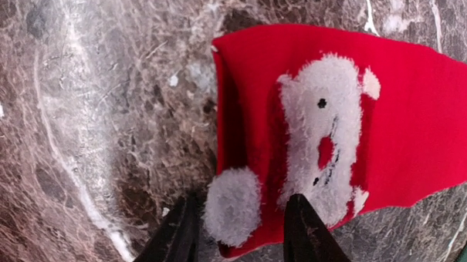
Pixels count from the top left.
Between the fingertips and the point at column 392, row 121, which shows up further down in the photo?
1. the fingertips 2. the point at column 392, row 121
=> 1. the fingertips
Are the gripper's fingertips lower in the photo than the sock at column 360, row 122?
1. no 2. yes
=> 2. yes
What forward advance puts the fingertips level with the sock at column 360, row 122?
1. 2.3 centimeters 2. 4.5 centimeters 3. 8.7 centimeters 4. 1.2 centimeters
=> 1. 2.3 centimeters
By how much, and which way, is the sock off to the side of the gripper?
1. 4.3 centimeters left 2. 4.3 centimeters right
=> 2. 4.3 centimeters right
